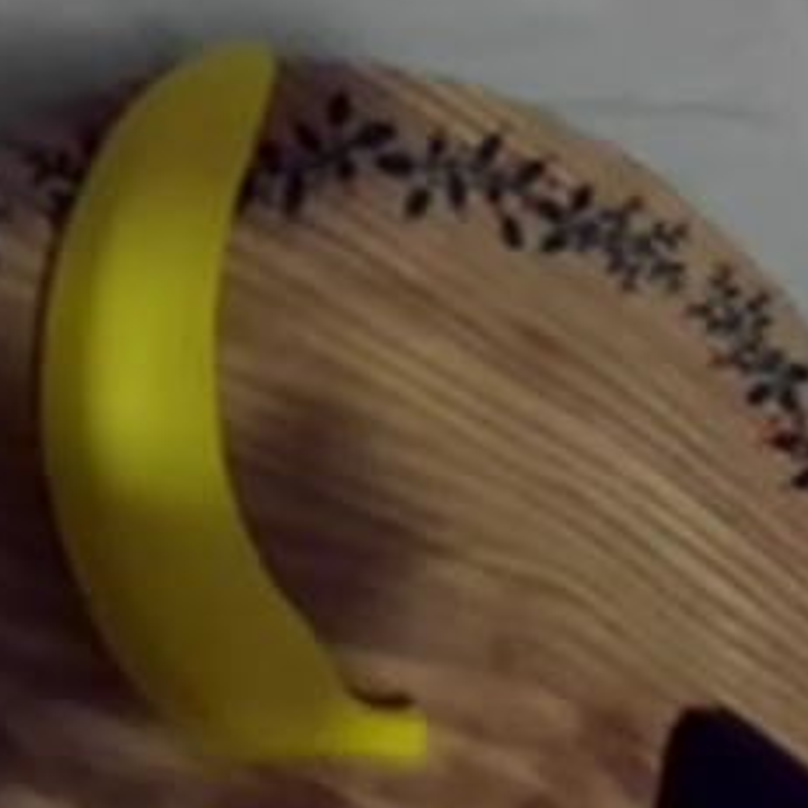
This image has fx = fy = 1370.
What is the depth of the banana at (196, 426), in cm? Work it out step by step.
Actual size: about 12.4 cm
Opposite edges: (126, 112), (271, 761)
Size in the image = sqrt((271 - 126)^2 + (761 - 112)^2) = 665 px
Distance = focal length * actual size / size in the image = 1370 * 12.4 / 665 = 25.5 cm
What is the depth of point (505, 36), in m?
0.298
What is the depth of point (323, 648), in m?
0.278
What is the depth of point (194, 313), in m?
0.238
